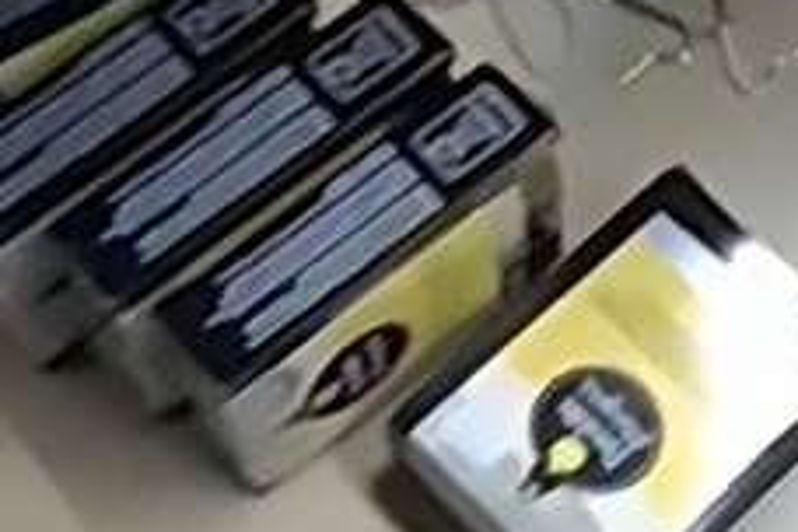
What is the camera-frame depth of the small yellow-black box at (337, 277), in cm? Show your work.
Opposite edges: (191, 412), (557, 129)
True size across the line of sight ≈ 8.1 cm
Size in pixels = sqrt((557 - 191)^2 + (412 - 129)^2) = 463 px
Focal length ≈ 2070 px
Depth = focal length * true size / size in pixels = 2070 * 8.1 / 463 = 36.2 cm
